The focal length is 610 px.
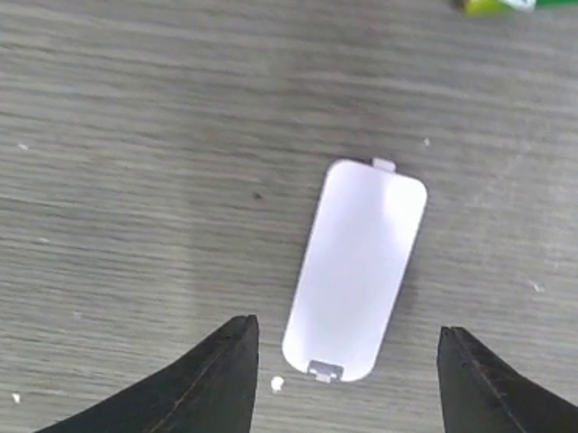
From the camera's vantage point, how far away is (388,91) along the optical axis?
157 millimetres

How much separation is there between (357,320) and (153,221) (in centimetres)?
6.3

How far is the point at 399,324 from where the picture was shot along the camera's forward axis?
0.570 feet

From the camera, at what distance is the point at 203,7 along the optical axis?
15.6 cm

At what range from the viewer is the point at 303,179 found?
0.165 m

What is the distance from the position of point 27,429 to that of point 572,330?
6.69 inches

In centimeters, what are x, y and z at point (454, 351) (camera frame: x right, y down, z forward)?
(3.5, 2.8, 12.3)

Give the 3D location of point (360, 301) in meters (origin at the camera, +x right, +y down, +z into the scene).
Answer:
(0.021, 0.024, 0.173)

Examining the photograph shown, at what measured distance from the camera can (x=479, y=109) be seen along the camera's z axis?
156 mm

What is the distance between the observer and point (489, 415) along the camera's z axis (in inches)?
3.53

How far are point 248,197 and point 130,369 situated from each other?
6.6cm

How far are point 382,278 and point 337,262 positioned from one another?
0.014 m

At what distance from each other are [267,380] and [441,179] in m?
0.079

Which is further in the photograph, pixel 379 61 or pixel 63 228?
pixel 63 228

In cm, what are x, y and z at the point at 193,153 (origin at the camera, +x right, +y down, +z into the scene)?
(-2.4, -1.6, 16.6)

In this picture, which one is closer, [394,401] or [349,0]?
[349,0]

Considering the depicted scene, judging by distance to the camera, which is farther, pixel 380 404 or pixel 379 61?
pixel 380 404

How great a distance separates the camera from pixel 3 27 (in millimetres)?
163

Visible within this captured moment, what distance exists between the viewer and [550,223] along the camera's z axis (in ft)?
0.529

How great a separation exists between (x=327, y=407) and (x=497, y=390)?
96mm

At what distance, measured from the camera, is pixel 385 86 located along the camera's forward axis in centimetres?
15.7
